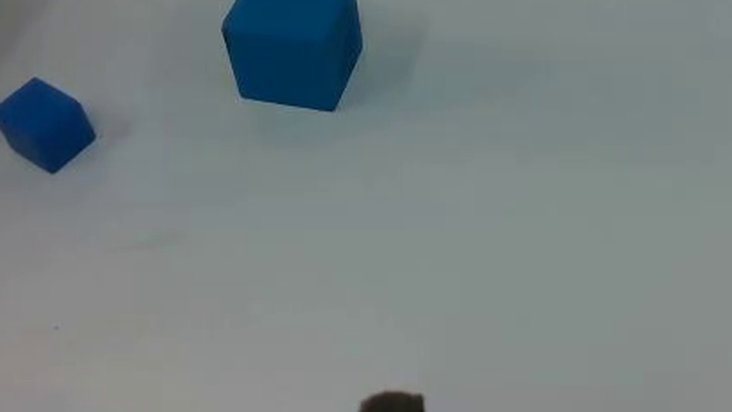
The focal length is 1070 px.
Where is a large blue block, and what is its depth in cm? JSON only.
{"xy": [292, 38], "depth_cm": 49.6}
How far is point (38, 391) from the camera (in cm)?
43.8
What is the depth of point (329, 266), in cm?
47.3
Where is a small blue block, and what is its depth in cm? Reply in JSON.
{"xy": [43, 124], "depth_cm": 49.6}
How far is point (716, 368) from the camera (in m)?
0.43
